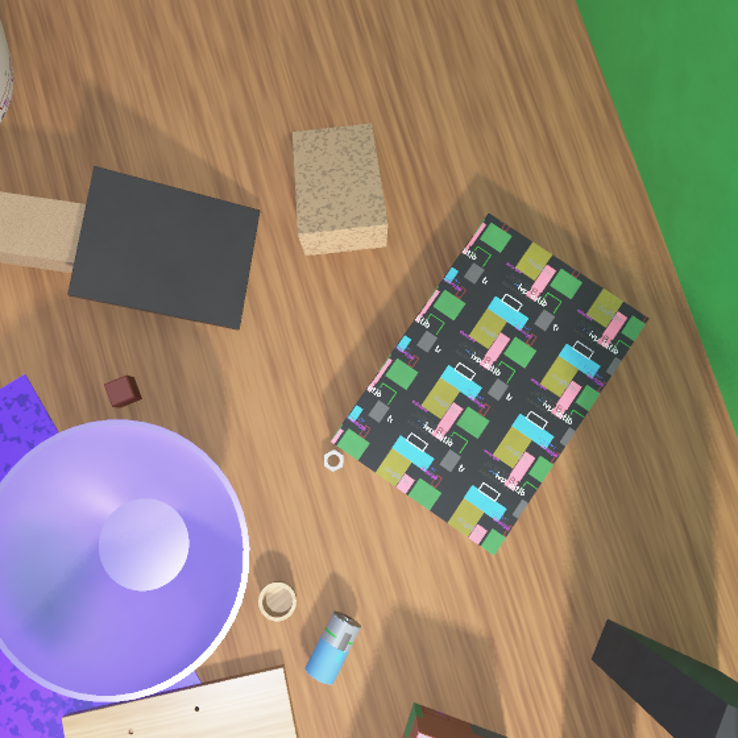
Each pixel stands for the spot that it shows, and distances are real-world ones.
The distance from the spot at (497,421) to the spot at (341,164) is 25.8 cm.
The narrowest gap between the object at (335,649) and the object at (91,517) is 8.5 cm.
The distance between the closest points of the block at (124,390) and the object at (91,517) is 4.3 cm.
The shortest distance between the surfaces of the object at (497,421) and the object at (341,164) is 5.9 cm.
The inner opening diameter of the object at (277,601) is 2.5 cm.
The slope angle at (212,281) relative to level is 22°.
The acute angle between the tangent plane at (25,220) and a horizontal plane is 0°.
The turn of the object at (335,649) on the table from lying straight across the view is 63°.
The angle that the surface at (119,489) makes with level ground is 44°.
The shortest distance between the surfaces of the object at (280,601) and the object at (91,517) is 3.7 cm.
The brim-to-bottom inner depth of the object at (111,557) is 7.2 cm.
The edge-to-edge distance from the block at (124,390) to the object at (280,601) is 19.1 cm.
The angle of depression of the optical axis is 83°.
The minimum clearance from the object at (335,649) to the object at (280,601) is 2.9 cm.
